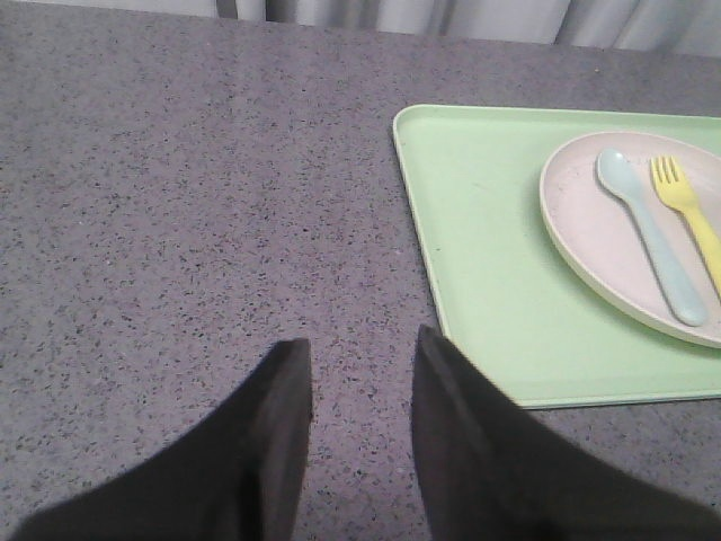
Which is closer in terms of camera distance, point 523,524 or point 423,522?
point 523,524

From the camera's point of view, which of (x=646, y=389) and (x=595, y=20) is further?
(x=595, y=20)

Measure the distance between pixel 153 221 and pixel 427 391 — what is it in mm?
292

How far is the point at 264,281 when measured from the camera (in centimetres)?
33.6

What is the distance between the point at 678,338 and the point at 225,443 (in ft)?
1.09

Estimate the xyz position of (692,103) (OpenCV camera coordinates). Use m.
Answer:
(0.327, -0.141, 0.551)

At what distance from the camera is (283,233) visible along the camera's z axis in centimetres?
36.3

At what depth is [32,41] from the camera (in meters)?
0.47

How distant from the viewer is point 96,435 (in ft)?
0.86

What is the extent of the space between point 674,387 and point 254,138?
1.071ft

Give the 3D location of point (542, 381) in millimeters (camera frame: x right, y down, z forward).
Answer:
(103, 77, 315)

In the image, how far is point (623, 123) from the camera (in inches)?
19.62

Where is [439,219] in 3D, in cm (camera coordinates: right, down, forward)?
(5.5, -1.8, 39.0)

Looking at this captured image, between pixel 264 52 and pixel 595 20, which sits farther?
pixel 595 20

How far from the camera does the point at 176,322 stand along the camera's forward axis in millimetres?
309

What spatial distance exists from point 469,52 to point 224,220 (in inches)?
13.00

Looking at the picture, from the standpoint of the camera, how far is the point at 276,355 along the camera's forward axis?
0.11 meters

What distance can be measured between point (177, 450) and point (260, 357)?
234 millimetres

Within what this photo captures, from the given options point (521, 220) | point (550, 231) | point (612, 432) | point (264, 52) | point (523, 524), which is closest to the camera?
point (523, 524)

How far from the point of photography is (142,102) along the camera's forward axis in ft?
1.42

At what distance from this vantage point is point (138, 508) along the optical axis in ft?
0.20

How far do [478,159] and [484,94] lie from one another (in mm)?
101

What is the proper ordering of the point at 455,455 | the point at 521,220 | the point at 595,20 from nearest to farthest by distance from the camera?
the point at 455,455 < the point at 521,220 < the point at 595,20
